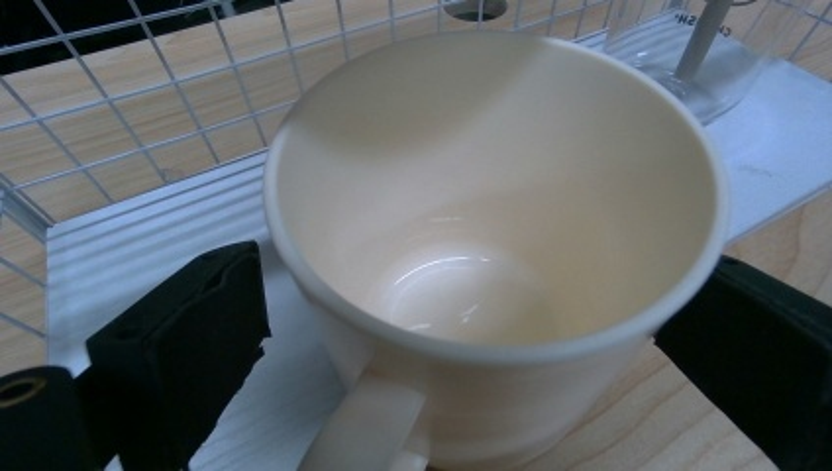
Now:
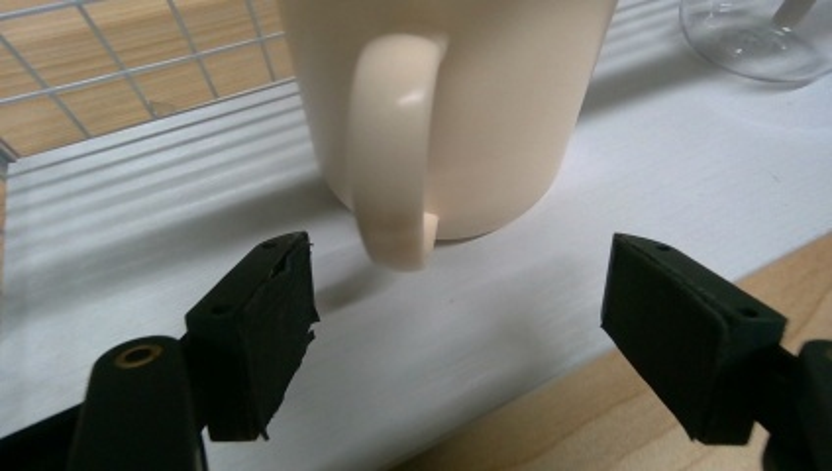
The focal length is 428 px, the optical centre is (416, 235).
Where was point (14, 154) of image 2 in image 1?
[50, 219]
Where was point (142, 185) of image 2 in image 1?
[158, 240]
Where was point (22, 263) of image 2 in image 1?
[63, 310]
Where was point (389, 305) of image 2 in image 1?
hidden
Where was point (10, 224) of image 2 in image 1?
[51, 279]
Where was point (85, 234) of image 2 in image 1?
[113, 283]
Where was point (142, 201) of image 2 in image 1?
[159, 253]
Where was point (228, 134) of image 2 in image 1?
[228, 193]
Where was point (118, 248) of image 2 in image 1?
[141, 293]
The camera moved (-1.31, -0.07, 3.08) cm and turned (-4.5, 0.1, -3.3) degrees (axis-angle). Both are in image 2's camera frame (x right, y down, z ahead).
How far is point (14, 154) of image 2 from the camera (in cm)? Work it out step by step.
Same point in image 1: (50, 219)
Lens distortion: small
Corrected for the turn = (50, 219) rotated by (4.5, -0.1, 3.3) degrees = (48, 164)
Disparity in x = 48 − 14 = 34 px
Pixels from centre = 48 − 416 = -368 px
Depth = (focal length × move right − pixels from centre × move ahead) / disparity = (428 × (-1.31) − (-368) × 3.08) / 34 = (-560.68 − (-1133.44)) / 34 = 572.76 / 34 = 16.8 cm
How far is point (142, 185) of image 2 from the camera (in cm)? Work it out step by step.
Same point in image 1: (158, 240)
Lens distortion: small
Corrected for the turn = (158, 240) rotated by (4.5, -0.1, 3.3) degrees = (157, 191)
Disparity in x = 157 − 142 = 15 px
Pixels from centre = 157 − 416 = -259 px
Depth = (focal length × move right − pixels from centre × move ahead) / disparity = (428 × (-1.31) − (-259) × 3.08) / 15 = (-560.68 − (-797.72)) / 15 = 237.04 / 15 = 15.8 cm
